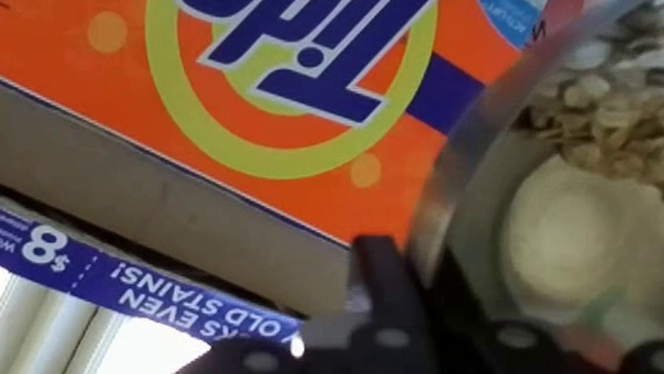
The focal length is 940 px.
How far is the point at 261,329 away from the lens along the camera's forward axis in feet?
1.361

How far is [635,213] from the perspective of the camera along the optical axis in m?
0.200

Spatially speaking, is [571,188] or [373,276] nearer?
[373,276]

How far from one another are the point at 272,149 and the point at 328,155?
2.7 centimetres

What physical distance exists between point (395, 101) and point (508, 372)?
308 mm

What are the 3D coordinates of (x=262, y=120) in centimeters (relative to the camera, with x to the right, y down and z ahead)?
(-3.0, -2.8, 39.6)

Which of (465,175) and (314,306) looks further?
(314,306)

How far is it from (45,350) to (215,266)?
119.4 centimetres

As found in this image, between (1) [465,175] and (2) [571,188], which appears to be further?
(2) [571,188]

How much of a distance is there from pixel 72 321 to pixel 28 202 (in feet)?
3.922

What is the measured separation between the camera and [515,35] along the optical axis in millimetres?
445

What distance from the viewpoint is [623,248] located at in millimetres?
201

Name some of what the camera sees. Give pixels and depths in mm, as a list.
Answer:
- silver bowl (630,255): 202 mm

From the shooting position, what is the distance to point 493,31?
43.8 centimetres

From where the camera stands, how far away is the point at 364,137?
0.420 m

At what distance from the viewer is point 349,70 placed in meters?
0.409

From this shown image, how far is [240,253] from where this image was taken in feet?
1.328

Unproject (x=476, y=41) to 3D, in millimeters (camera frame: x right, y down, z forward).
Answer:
(64, -66, 436)
